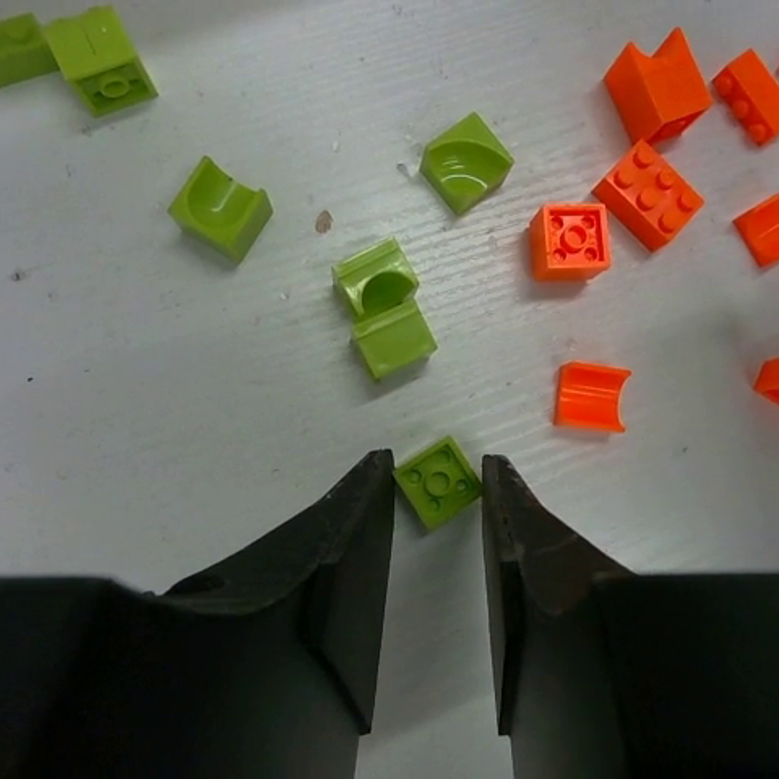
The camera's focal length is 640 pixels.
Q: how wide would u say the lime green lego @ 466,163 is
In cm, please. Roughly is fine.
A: 2
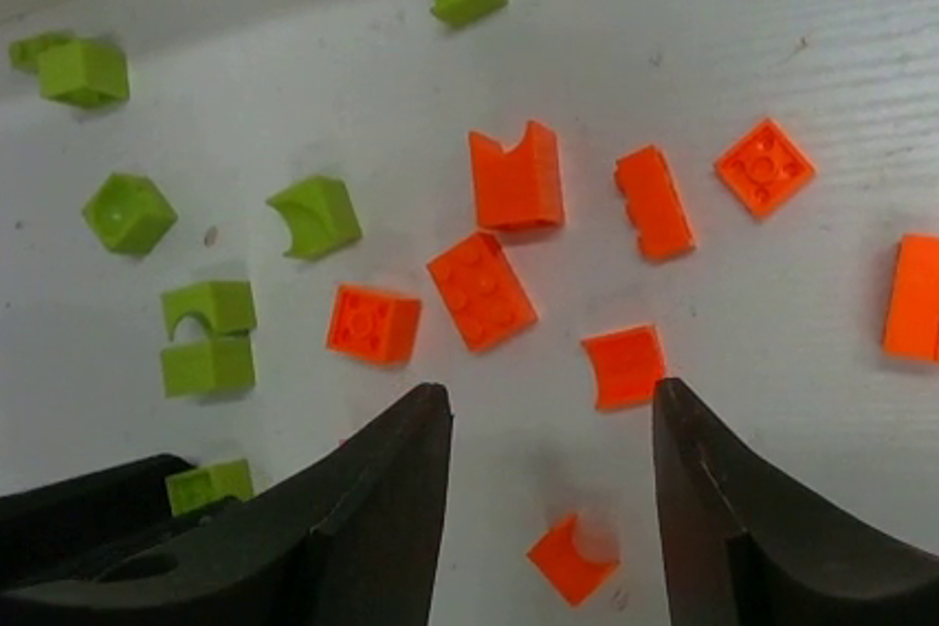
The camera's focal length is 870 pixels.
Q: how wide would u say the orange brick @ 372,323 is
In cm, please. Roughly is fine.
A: 2
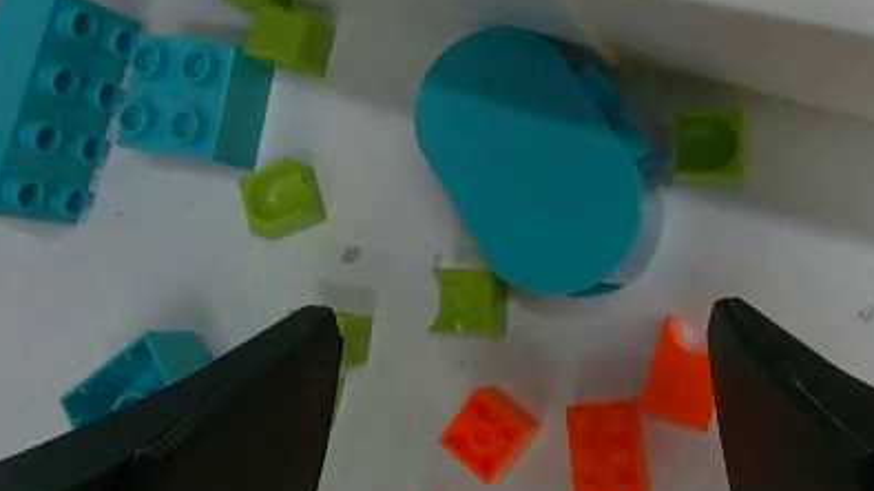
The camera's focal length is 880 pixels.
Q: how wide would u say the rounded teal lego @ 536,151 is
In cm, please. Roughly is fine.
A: 4
